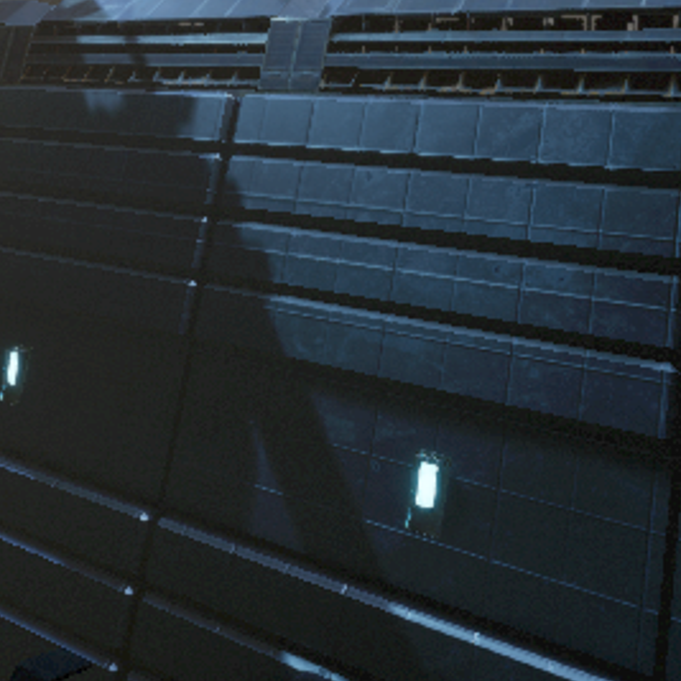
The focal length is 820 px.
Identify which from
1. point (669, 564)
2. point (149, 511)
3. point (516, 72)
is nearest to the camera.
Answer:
point (669, 564)

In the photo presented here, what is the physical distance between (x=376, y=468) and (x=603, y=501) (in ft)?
8.16

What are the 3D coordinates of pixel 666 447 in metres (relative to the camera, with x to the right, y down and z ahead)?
(3.28, 0.97, 9.54)

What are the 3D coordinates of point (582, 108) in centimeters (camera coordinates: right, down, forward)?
(280, -279, 978)

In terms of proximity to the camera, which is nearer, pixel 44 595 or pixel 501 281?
pixel 501 281

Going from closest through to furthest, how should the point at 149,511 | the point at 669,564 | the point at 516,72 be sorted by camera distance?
1. the point at 669,564
2. the point at 516,72
3. the point at 149,511

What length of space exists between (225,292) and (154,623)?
14.2ft

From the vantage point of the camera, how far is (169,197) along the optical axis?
1171 cm

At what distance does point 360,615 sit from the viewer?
10340 mm

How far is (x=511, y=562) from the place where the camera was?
1002 cm

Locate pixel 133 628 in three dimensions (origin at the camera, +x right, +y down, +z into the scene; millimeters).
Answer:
(-2805, 3654, 11449)

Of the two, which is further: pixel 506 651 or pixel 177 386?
pixel 177 386

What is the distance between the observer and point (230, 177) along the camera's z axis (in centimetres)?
1137

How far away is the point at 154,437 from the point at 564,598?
5.42m

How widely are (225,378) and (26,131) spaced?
5.66m

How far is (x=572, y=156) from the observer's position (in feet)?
32.1

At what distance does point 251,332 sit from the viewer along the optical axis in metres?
11.1

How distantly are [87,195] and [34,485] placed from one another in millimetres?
4404

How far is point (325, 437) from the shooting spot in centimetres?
1086

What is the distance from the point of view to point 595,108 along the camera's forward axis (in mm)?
9741

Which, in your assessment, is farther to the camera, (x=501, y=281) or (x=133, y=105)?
(x=133, y=105)

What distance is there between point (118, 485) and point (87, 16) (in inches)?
315

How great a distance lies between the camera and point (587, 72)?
33.7 ft
